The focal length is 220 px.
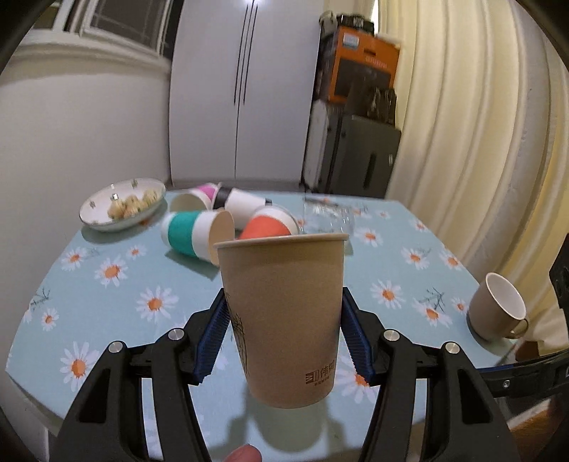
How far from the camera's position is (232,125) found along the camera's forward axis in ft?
4.44

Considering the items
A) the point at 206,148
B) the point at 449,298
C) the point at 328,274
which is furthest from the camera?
the point at 206,148

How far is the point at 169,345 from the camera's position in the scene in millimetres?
68

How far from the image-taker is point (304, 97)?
4.303ft

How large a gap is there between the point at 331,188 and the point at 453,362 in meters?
1.29

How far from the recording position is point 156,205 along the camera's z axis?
0.36m

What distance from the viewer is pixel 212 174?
1.53m

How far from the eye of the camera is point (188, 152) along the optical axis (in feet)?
4.58

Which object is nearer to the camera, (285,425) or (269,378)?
(269,378)

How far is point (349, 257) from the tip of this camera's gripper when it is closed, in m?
0.24

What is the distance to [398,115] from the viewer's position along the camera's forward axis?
104.9 cm

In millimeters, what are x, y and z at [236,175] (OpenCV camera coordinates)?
(-368, -470, 1570)

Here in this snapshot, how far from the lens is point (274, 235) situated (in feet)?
0.91

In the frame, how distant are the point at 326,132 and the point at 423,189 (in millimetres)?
686

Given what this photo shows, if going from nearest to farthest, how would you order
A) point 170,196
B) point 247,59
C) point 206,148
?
point 170,196
point 247,59
point 206,148

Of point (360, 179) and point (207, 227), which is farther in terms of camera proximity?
point (360, 179)

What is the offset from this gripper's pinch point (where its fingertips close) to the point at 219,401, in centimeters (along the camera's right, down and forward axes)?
(-5.8, 10.9, 1.7)

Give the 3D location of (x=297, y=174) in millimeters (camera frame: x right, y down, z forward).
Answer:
(86, -493, 1645)

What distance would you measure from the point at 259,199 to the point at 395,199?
3.645 feet

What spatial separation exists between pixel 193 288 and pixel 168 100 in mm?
1569

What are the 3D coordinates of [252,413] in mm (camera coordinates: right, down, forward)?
(-29, 150, 143)

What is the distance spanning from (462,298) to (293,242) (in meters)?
0.37

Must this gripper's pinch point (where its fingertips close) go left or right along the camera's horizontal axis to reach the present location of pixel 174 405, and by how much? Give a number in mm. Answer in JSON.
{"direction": "left", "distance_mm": 31}

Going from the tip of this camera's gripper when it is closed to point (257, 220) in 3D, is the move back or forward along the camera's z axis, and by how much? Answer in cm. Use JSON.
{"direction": "forward", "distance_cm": 15.6}

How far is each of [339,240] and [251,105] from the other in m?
1.53

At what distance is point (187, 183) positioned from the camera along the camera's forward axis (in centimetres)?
152.9
